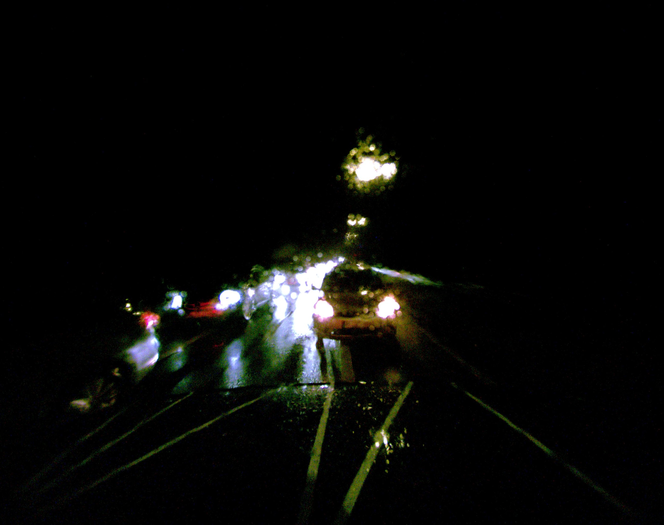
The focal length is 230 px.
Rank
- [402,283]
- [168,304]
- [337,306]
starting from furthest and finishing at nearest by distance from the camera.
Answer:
[402,283] → [168,304] → [337,306]

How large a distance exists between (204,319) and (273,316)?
229cm

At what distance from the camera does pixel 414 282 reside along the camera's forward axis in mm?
10524

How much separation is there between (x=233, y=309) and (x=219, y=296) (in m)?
0.49

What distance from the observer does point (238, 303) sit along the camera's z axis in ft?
20.2

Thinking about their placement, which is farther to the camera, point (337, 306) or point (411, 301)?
point (411, 301)

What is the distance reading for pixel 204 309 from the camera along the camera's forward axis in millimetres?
5675

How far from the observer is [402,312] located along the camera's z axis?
7.37 metres

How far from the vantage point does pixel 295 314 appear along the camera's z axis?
7.72 m

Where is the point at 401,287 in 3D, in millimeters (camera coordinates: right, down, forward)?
(3605, 1199, 12385)

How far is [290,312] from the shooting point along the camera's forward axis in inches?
311

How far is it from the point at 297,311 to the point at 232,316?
2643 millimetres

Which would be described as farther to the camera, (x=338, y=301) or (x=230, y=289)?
(x=230, y=289)

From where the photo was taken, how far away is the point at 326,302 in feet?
15.3

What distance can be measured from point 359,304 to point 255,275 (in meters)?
4.65

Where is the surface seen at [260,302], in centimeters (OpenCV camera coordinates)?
(-239, 123, 764)

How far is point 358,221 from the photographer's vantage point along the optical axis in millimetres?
51798

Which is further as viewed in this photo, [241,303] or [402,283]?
[402,283]

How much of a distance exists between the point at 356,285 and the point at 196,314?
4.03 m

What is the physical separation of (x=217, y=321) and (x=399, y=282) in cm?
1054

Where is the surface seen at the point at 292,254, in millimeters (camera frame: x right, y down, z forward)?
(-1561, -397, 8923)

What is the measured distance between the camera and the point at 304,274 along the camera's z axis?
14.2m

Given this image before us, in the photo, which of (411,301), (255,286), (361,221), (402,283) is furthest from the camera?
(361,221)
